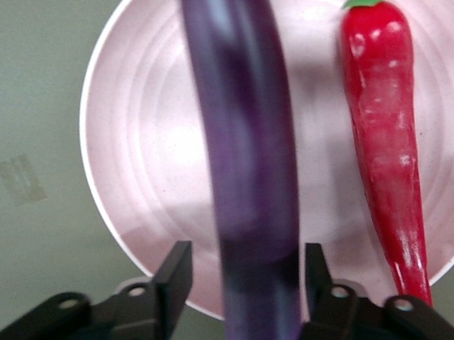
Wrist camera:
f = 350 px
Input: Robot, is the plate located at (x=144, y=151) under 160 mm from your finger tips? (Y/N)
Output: Y
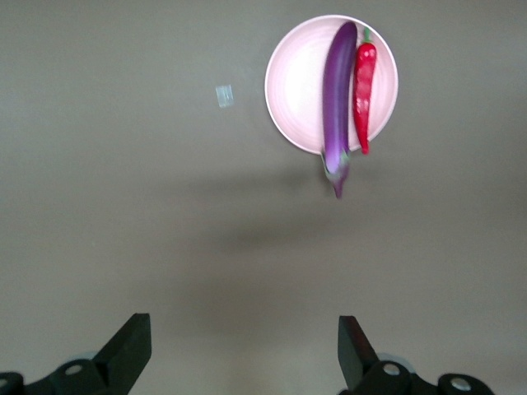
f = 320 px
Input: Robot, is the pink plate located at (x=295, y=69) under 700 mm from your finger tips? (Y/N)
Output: Y
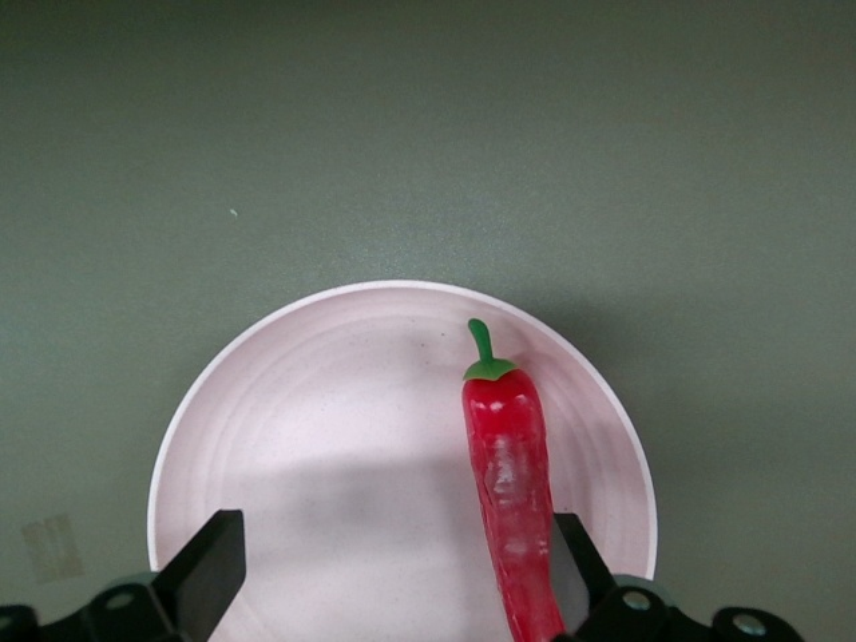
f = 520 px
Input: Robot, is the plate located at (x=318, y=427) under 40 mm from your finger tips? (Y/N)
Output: N
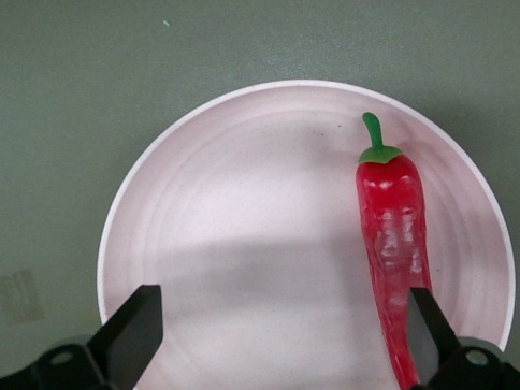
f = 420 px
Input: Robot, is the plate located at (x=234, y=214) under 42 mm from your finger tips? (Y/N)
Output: N
